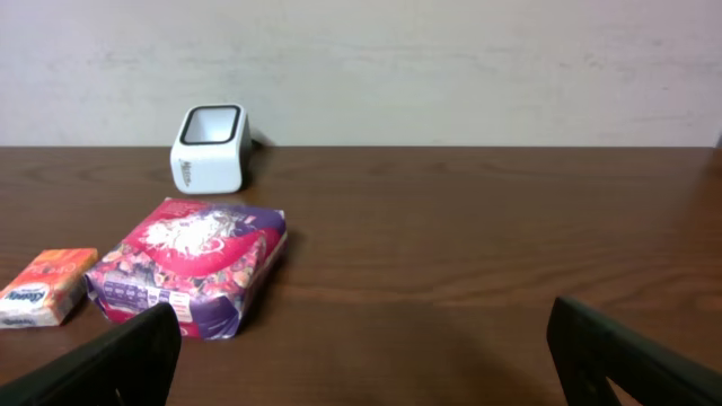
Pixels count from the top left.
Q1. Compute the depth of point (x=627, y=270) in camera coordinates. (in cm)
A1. 34.2 centimeters

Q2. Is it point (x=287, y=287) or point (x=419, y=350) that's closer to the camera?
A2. point (x=419, y=350)

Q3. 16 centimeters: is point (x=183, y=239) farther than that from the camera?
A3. yep

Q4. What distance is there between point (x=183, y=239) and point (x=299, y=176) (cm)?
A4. 24.1 centimeters

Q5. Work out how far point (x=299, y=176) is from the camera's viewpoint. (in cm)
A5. 52.1 centimeters

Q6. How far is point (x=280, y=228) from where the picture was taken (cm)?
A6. 32.5 centimeters

